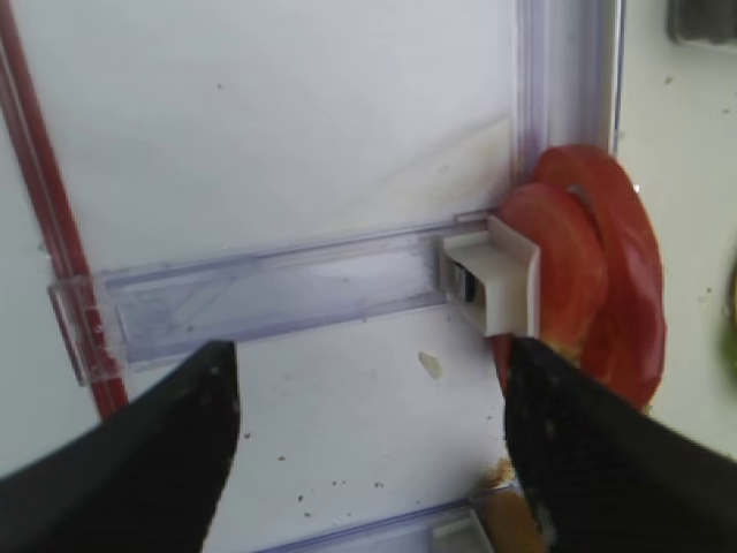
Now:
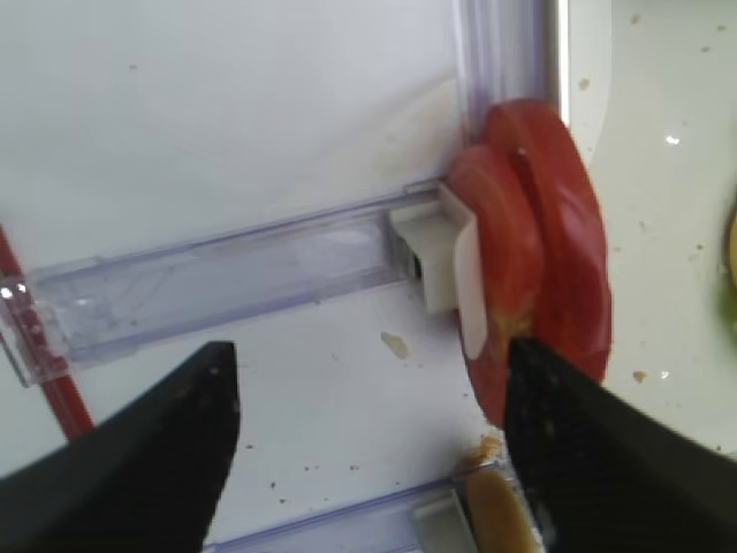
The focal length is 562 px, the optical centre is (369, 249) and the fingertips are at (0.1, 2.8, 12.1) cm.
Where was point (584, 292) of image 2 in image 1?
[641, 323]
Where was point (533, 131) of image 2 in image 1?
[597, 174]
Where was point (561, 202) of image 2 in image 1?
[624, 238]
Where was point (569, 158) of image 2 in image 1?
[631, 200]
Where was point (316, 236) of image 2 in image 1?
[368, 257]
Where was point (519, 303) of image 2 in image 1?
[578, 328]
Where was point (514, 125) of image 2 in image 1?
[575, 165]
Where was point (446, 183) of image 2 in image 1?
[497, 215]
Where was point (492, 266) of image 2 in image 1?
[550, 293]
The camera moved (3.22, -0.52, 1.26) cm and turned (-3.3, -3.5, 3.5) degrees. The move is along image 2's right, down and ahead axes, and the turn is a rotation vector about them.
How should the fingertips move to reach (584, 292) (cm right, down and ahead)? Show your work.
Match in image 1: (641, 323)
Lens distortion: small
Without the rotation = (641, 323) rotated by (3.3, 3.5, -3.5) degrees = (686, 274)
Disparity in x = 686 − 584 = 102 px
Pixels from centre = 686 − 369 = 317 px
Depth = (focal length × move right − pixels from centre × move ahead) ÷ disparity = (562 × 3.22 − 317 × 1.26) ÷ 102 = (1809.64 − 399.42) ÷ 102 = 1410.22 ÷ 102 = 13.8 cm
Right of the camera = (x − centre x) × depth ÷ focal length = (584 − 369) × 13.8 ÷ 562 = 5.3 cm
Down from the camera = (y − centre y) × depth ÷ focal length = (292 − 249) × 13.8 ÷ 562 = 1.1 cm
From the fingertips = (right, down, depth) − fingertips = (5.3, 1.1, 13.8) − (0.1, 2.8, 12.1) = (5.2, -1.7, 1.7) cm
If I closed now, would that point be between the fingertips? no
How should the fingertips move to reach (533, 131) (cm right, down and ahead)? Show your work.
Match in image 1: (597, 174)
Lens distortion: small
Without the rotation = (597, 174) rotated by (3.3, 3.5, -3.5) degrees = (634, 123)
Disparity in x = 634 − 533 = 101 px
Pixels from centre = 634 − 369 = 265 px
Depth = (focal length × move right − pixels from centre × move ahead) ÷ disparity = (562 × 3.22 − 265 × 1.26) ÷ 101 = (1809.64 − 333.9) ÷ 101 = 1475.74 ÷ 101 = 14.6 cm
Right of the camera = (x − centre x) × depth ÷ focal length = (533 − 369) × 14.6 ÷ 562 = 4.3 cm
Down from the camera = (y − centre y) × depth ÷ focal length = (131 − 249) × 14.6 ÷ 562 = -3.1 cm
From the fingertips = (right, down, depth) − fingertips = (4.3, -3.1, 14.6) − (0.1, 2.8, 12.1) = (4.2, -5.9, 2.5) cm
If I closed now, would that point be between the fingertips? no
